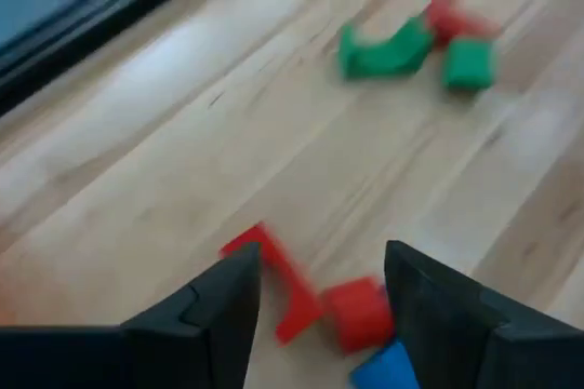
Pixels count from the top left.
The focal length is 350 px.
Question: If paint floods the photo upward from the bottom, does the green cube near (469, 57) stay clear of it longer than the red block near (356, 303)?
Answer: yes

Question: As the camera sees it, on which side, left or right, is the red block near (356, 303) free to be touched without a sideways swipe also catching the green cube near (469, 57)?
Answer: left

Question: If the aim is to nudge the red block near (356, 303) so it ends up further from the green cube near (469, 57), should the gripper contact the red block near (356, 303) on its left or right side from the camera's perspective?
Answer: right

